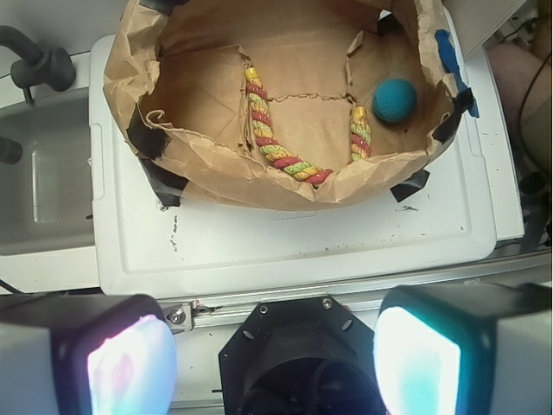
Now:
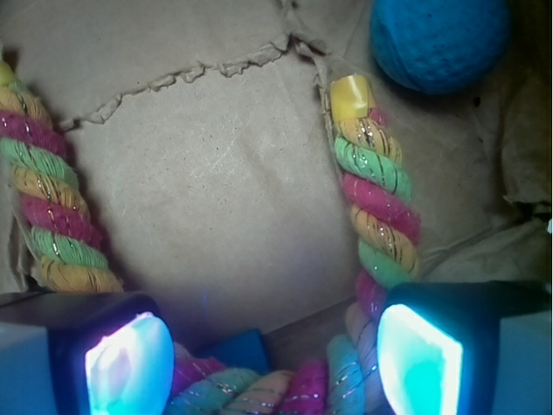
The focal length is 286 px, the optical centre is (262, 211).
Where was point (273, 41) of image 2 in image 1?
[341, 93]
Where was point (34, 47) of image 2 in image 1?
[260, 69]
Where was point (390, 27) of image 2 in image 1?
[376, 98]
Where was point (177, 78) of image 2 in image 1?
[307, 96]
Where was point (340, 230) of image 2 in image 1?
[346, 157]
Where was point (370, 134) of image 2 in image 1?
[361, 123]
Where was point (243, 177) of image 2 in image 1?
[319, 131]
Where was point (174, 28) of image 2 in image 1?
[310, 79]
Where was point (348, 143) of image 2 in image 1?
[355, 124]
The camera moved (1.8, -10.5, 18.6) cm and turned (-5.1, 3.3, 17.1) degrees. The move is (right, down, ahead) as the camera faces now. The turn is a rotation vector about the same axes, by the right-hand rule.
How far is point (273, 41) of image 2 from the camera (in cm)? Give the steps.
Match in image 1: (341, 93)
Lens distortion: small
With the camera's turn undone = (341, 93) rotated by (5.1, -3.3, -17.1) degrees = (284, 47)
Disparity in x = 284 - 273 = 11 px
Pixels from centre = 284 - 262 = 22 px
Depth = (focal length · move right - pixels from centre · move ahead) / disparity = (286 · 1.8 - 22 · 18.6) / 11 = (514.8 - 409.2) / 11 = 105.6 / 11 = 9.6 cm
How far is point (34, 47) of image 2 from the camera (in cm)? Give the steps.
Match in image 1: (260, 69)
Lens distortion: too large to triangulate
Depth ≈ 9.6 cm
